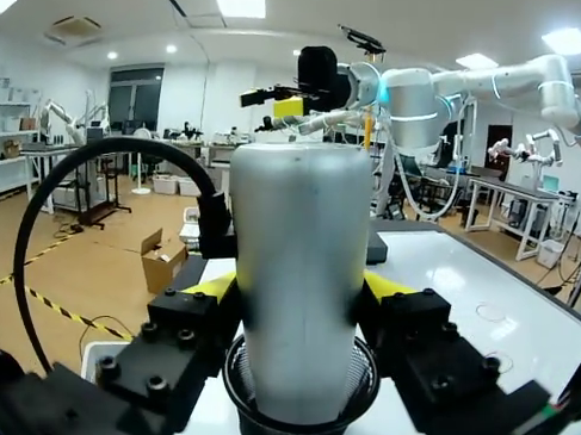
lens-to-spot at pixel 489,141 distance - 480.0 centimetres
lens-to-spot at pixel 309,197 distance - 7.4 centimetres
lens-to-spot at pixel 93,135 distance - 188.4 centimetres
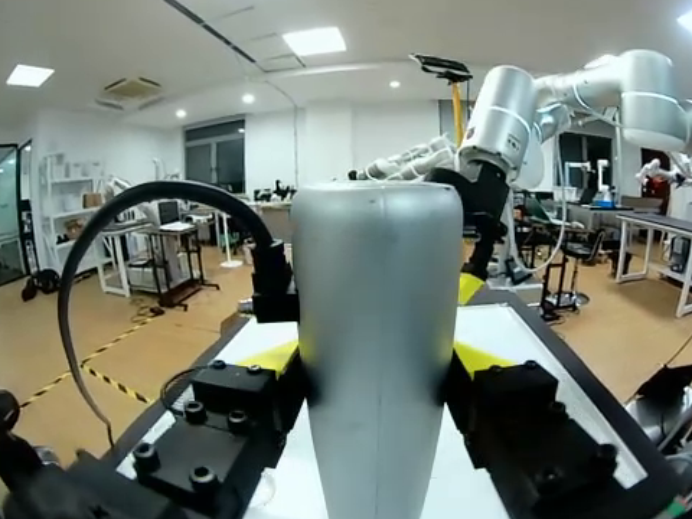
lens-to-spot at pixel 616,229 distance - 325.7 centimetres
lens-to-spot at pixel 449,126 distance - 468.2 centimetres
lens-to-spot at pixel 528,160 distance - 42.5 centimetres
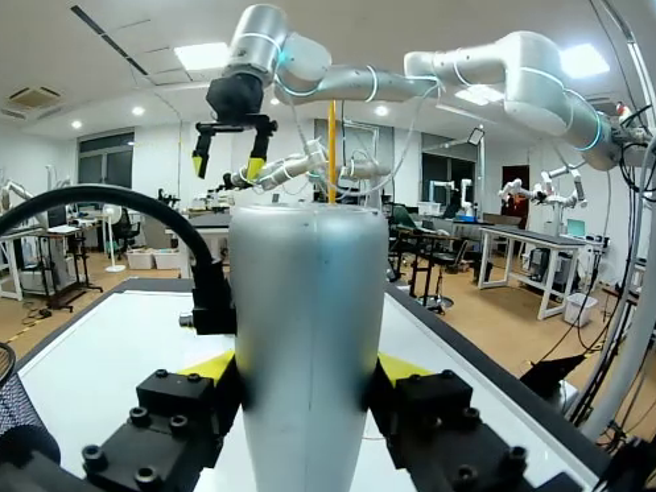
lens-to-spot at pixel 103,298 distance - 42.3 centimetres
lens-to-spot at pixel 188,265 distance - 156.2 centimetres
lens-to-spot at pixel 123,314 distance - 37.7 centimetres
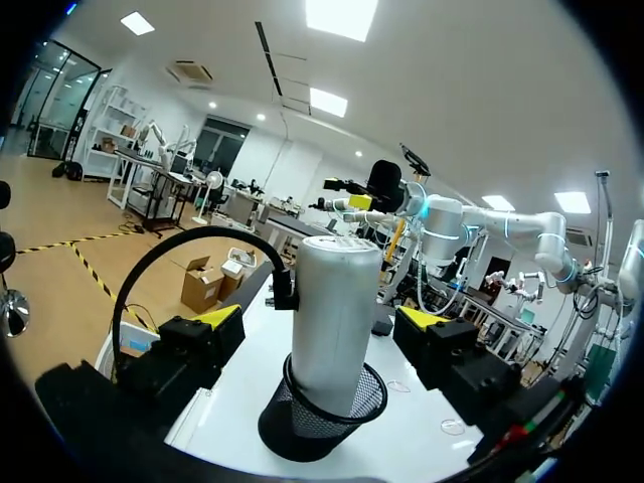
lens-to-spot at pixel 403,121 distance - 252.2 centimetres
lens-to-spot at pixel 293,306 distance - 11.3 centimetres
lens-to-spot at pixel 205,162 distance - 502.6 centimetres
